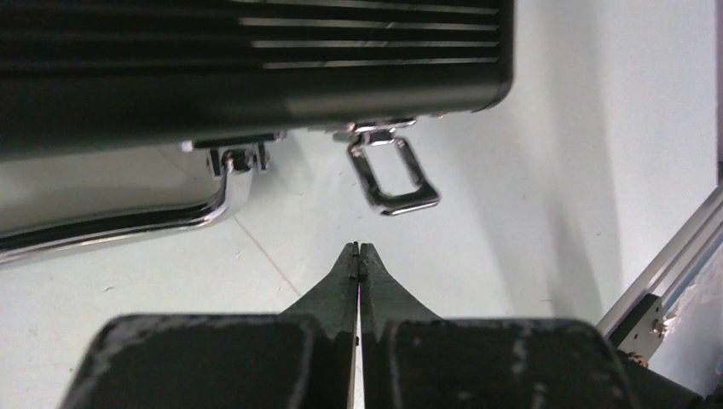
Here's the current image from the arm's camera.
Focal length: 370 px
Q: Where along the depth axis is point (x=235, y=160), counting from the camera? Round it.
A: Roughly 0.12 m.
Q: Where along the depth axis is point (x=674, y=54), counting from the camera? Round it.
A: Roughly 0.30 m.
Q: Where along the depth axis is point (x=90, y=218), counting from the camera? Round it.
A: Roughly 0.13 m.
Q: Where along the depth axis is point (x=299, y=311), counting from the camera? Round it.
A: Roughly 0.08 m.
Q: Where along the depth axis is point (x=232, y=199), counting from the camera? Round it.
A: Roughly 0.14 m.
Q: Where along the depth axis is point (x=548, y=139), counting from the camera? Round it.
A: Roughly 0.24 m.
